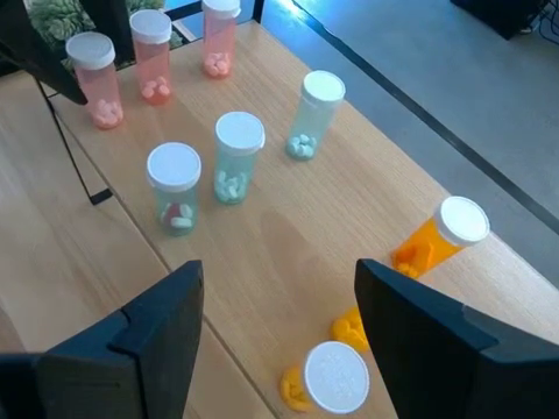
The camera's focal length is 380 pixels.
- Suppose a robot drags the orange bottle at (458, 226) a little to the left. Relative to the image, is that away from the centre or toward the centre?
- toward the centre
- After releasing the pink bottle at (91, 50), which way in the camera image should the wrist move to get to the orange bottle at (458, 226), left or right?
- right
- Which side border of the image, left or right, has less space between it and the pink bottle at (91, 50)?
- left
